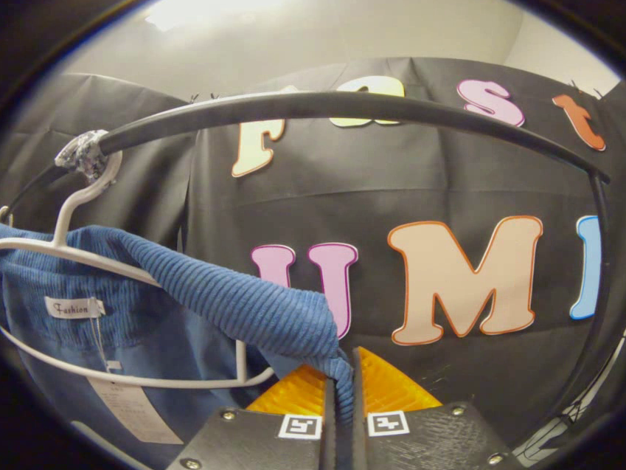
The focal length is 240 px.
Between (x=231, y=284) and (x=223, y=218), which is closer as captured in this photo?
(x=231, y=284)

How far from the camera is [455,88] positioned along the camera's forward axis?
1.588ft

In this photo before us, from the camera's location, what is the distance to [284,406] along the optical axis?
0.072 meters

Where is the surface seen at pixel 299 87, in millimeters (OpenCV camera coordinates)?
(-69, -622, 717)

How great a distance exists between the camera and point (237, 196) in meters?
0.708

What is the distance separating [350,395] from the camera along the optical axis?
83mm

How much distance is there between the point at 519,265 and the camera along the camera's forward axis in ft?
1.135

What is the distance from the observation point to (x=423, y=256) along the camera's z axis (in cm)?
42.8

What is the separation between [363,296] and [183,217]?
0.715 m

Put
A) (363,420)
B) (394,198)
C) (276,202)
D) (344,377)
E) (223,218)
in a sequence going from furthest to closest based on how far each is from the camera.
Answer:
1. (223,218)
2. (276,202)
3. (394,198)
4. (344,377)
5. (363,420)

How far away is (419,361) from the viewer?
0.414m

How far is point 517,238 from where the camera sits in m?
0.353

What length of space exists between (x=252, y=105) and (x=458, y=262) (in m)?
0.458

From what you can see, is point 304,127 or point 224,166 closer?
point 304,127

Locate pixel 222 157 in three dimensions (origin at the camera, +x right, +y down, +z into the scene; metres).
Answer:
(-0.339, -0.325, 0.784)

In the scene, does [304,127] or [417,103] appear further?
[304,127]

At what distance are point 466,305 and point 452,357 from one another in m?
0.143

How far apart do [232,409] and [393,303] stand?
1.494 feet

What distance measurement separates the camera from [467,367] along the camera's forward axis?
365mm

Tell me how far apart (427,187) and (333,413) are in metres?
0.505

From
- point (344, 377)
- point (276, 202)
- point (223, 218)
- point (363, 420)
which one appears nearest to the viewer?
point (363, 420)

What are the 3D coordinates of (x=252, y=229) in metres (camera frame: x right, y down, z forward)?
(-0.173, -0.021, 0.658)

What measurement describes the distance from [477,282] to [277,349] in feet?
1.486
